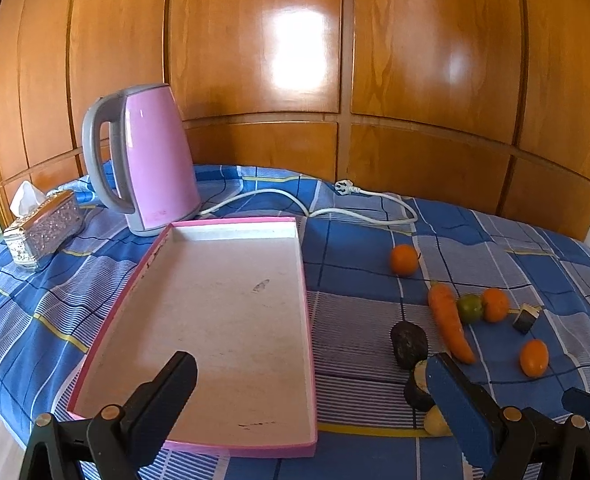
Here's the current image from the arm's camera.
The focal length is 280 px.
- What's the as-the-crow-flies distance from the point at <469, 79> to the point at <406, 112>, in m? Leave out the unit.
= 0.161
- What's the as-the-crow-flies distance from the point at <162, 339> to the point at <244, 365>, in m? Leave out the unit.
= 0.086
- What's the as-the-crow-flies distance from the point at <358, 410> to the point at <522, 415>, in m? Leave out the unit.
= 0.143
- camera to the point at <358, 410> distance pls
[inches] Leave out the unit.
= 6.7
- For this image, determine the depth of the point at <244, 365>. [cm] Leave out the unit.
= 20.5
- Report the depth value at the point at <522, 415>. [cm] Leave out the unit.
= 4.9
